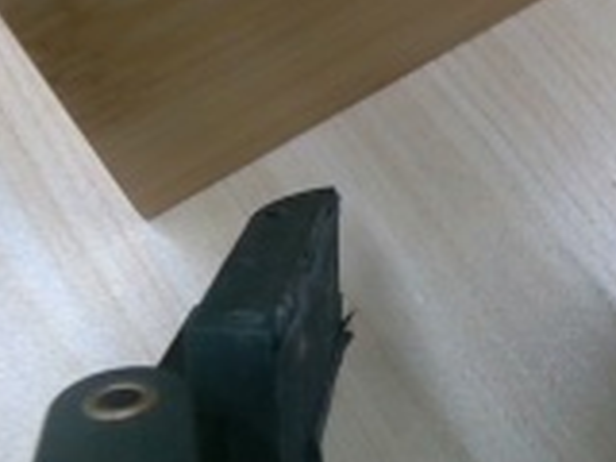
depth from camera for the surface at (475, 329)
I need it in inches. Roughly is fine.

4 inches.

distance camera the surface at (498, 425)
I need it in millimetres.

I'd say 107 millimetres.

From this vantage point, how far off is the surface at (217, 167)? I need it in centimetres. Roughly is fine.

The camera is 12 centimetres from the surface at (217, 167).

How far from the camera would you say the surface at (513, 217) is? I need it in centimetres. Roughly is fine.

It's 12 centimetres away.

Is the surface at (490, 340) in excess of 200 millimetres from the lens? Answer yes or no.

No.

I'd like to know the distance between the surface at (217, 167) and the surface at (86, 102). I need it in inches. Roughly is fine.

Roughly 1 inch in a straight line.

